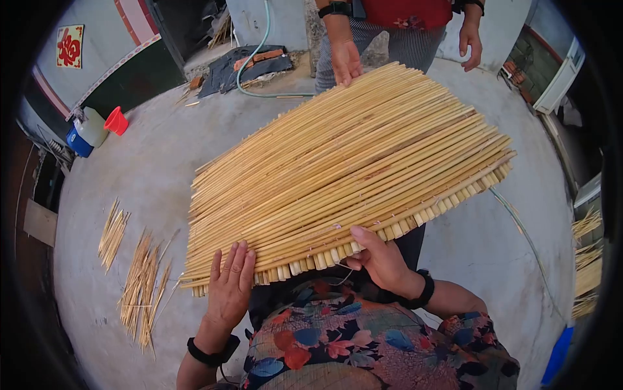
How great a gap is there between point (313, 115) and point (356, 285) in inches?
15.42

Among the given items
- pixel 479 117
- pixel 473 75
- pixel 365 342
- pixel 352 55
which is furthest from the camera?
pixel 473 75

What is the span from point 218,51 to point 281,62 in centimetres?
76.2

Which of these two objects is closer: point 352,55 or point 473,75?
point 352,55

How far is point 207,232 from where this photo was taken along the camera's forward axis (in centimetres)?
40.7

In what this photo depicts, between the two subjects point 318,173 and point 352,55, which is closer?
point 318,173

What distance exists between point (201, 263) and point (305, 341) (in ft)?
0.960

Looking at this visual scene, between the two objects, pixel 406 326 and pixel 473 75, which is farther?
pixel 473 75

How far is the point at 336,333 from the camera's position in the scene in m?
0.213

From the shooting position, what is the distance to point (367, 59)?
1.146m

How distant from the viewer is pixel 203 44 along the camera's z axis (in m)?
1.389

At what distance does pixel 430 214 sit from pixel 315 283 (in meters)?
0.270

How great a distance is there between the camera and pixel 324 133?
0.382 metres

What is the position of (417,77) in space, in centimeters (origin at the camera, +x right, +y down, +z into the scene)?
(23.3, -25.7, 34.4)

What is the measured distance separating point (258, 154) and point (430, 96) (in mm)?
396

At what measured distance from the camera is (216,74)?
53.08 inches

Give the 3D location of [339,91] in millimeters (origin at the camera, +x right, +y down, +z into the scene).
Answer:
(66, -243, 434)

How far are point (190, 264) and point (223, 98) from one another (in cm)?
130.6

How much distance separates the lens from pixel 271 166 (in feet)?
1.335

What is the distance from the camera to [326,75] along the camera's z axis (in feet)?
2.140

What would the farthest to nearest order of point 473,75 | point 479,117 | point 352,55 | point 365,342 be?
point 473,75, point 352,55, point 479,117, point 365,342

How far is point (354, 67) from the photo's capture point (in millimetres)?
445

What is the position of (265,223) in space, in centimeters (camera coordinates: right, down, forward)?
(-8.1, 5.3, 33.9)
